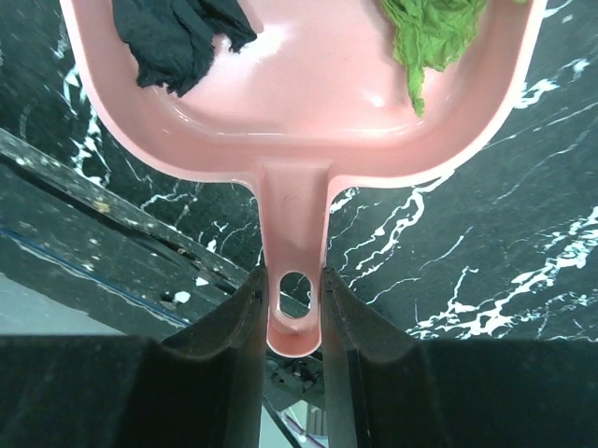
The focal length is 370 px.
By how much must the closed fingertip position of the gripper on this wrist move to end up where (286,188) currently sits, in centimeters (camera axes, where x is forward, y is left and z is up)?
(-1.2, 0.3, 3.5)

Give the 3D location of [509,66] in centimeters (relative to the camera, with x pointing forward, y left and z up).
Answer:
(11.0, -6.4, 4.9)

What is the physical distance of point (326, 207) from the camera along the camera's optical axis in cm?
13.4

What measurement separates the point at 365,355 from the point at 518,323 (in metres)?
0.325

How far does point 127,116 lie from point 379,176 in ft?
0.297

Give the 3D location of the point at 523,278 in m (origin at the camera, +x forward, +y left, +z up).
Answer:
(0.295, -0.182, -0.041)

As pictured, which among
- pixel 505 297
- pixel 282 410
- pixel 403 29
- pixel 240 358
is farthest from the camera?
pixel 282 410

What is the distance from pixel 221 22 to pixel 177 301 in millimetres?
273

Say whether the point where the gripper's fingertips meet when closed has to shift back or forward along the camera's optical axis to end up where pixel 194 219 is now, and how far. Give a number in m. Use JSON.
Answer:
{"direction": "forward", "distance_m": 0.139}

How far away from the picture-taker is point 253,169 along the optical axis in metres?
0.131

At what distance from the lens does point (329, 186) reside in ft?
0.425

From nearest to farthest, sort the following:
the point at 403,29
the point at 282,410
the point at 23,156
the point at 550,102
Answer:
the point at 403,29, the point at 550,102, the point at 23,156, the point at 282,410

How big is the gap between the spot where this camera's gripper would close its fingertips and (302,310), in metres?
0.196

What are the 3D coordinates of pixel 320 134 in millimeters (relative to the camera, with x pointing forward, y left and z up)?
(148, -9, 38)

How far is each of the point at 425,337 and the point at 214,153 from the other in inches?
11.23

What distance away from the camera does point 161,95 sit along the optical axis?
0.468 ft

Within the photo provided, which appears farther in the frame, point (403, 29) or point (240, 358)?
point (403, 29)

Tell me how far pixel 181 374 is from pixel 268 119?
0.119 m

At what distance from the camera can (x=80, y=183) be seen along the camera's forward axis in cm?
28.4

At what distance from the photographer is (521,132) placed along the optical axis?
230mm

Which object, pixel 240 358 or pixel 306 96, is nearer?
pixel 240 358

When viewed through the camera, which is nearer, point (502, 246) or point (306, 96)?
point (306, 96)

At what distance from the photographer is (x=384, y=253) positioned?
292mm

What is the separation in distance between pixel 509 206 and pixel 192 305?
11.15 inches

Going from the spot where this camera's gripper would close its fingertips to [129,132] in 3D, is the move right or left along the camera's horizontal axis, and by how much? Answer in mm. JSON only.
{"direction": "left", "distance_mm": 57}

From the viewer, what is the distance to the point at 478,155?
24.1 cm

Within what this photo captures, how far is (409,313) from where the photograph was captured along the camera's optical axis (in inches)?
12.90
